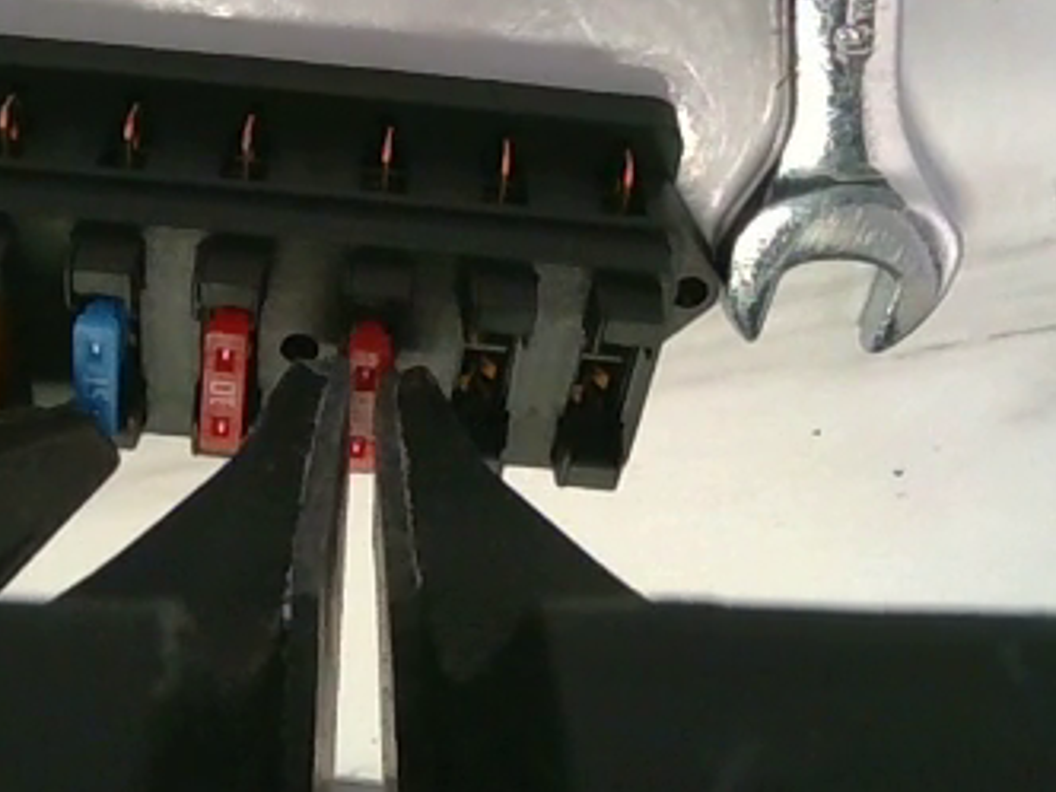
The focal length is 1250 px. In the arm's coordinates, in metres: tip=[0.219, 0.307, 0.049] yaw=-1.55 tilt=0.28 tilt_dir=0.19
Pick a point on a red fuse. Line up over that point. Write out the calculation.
Red fuse: at (370, 351)
Spot straight below the gripper: (344, 334)
Offset right in the picture ≈ 0.004 m
Offset up in the picture ≈ 0.004 m
Picture right, in the arm's axes = (cos(yaw), sin(yaw)) = (cos(-1.55), sin(-1.55)) = (0.021, -1.000)
Picture up, in the arm's axes = (-sin(yaw), cos(yaw)) = (1.000, 0.021)
Move = offset right × picture right + offset up × picture up = 0.004 × (0.021, -1.000) + 0.004 × (1.000, 0.021) = (0.004, -0.004) m
Goal = tip + move = (0.219, 0.307) + (0.004, -0.004) = (0.223, 0.303) m
Length of the move = √(0.004² + (-0.004)²) = 0.006 m
Lined up already (within 0.02 m)? 0.006 < 0.02, so yes
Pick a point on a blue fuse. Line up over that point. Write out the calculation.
Blue fuse: at (103, 319)
Spot straight below the gripper: (344, 334)
Offset right in the picture ≈ -0.029 m
Offset up in the picture ≈ 0.006 m
Picture right, in the arm's axes = (cos(yaw), sin(yaw)) = (cos(-1.55), sin(-1.55)) = (0.021, -1.000)
Picture up, in the arm's axes = (-sin(yaw), cos(yaw)) = (1.000, 0.021)
Move = offset right × picture right + offset up × picture up = -0.029 × (0.021, -1.000) + 0.006 × (1.000, 0.021) = (0.005, 0.029) m
Goal = tip + move = (0.219, 0.307) + (0.005, 0.029) = (0.224, 0.336) m
Length of the move = √(0.005² + 0.029²) = 0.029 m
Lined up already (within 0.02 m)? 0.029 ≥ 0.02, so no
